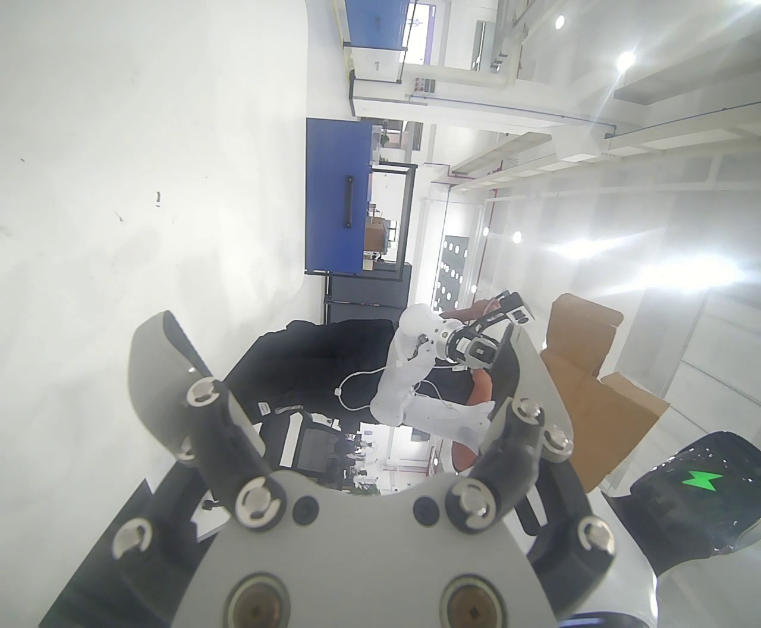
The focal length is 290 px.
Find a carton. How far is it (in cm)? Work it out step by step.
Location: (600, 393)
Edge pixels: (554, 302), (629, 452)
Span in pixels = sqrt((629 - 554)**2 + (452 - 302)**2) = 168 px
Real span ~ 19.5 cm
Depth = focal length * real span / span in pixels = 290 * 19.5 / 168 = 33.7 cm
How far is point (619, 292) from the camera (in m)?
4.509
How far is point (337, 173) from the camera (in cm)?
75.3
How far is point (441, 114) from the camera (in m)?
5.270
